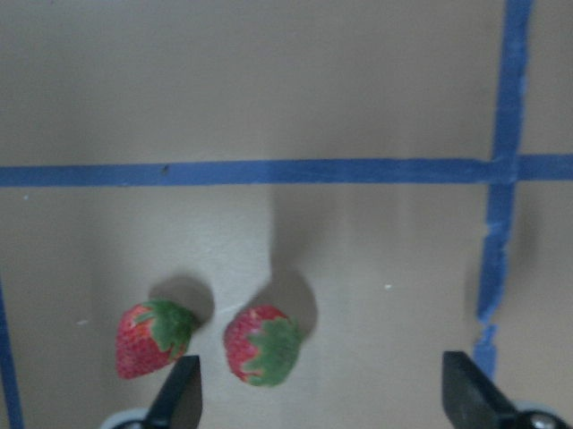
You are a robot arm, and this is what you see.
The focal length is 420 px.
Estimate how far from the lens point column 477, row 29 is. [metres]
~0.148 m
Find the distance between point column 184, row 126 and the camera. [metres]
~0.175 m
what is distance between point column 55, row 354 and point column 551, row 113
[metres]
~0.248 m
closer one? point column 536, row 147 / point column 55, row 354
Point column 536, row 147
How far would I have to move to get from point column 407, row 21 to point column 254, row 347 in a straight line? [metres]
~0.135 m
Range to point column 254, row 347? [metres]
~0.161 m
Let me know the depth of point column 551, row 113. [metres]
~0.150 m
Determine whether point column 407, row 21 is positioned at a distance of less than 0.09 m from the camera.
No
